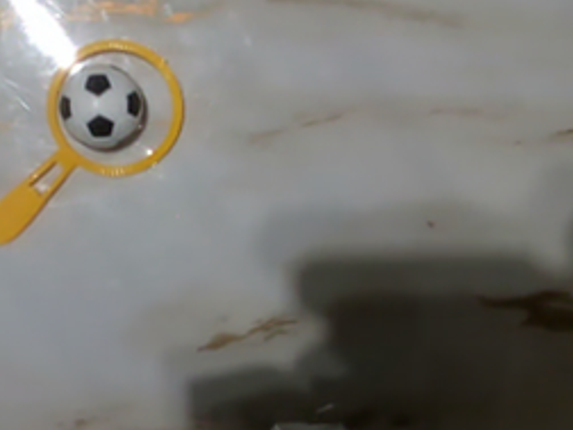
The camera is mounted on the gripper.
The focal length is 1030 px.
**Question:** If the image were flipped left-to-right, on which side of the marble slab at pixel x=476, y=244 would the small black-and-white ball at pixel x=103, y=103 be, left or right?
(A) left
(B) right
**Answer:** B

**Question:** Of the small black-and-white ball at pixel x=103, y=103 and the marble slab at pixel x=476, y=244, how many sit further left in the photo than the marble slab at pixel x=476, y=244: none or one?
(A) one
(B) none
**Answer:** A

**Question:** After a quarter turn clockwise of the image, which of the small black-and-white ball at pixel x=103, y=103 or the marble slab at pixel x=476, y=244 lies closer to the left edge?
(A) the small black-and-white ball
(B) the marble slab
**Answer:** B

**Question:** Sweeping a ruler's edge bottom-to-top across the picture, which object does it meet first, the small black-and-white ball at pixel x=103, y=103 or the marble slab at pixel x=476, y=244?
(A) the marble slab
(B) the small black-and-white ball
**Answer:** A

